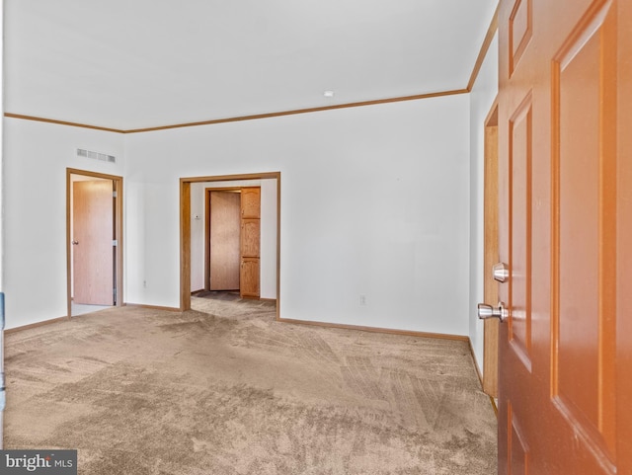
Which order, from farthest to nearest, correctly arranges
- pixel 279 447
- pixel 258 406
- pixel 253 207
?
pixel 253 207, pixel 258 406, pixel 279 447

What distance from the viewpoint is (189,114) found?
466 cm

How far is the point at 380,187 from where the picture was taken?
418cm

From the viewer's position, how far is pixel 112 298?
5.52 m

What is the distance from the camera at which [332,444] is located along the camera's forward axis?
80.4 inches

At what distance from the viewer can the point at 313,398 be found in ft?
8.55

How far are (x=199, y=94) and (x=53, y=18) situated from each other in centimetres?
157

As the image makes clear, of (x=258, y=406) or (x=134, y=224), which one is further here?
(x=134, y=224)

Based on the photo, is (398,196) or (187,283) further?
(187,283)

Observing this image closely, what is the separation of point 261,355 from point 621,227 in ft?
11.1

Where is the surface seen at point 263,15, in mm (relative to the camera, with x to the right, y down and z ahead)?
(-360, -1515, 2469)

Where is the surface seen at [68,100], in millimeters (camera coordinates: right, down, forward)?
(-2746, -1524, 4020)

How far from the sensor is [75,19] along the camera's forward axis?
2520mm

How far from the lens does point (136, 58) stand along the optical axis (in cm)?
312

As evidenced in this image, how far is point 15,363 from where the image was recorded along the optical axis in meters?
3.24

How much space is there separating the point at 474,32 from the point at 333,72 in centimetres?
125

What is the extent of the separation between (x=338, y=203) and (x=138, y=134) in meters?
3.30

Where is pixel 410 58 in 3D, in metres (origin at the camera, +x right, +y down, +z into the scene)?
(0.82, -1.55, 3.13)

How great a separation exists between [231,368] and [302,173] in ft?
8.03

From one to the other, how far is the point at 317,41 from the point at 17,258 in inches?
166

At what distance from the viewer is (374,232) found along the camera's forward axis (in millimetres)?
4215

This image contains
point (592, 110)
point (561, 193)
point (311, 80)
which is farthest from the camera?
point (311, 80)
